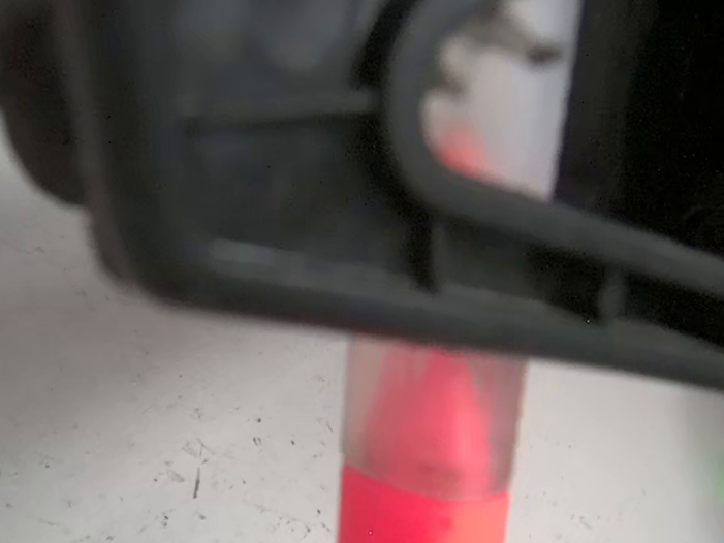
Question: Depth check: which is nearer the camera, pixel 348,484 or pixel 16,443? Reply in plain English.
Answer: Between pixel 16,443 and pixel 348,484, the nearer to the camera turns out to be pixel 348,484.

Question: Identify whichever of pixel 612,534 and pixel 179,489 lies farther from the camera. Reply in plain English.
Answer: Of the pair pixel 612,534 and pixel 179,489, the one farther out is pixel 612,534.

Question: How far does the camera sit from pixel 29,497 (centimetres)? Reply in plain English.
Answer: Pixel 29,497 has a depth from the camera of 22.9 cm.

Question: At what distance from the camera does pixel 152,513 appear (centimetres)? Reply in plain English.
Answer: The distance between the lens and pixel 152,513 is 24.3 cm.

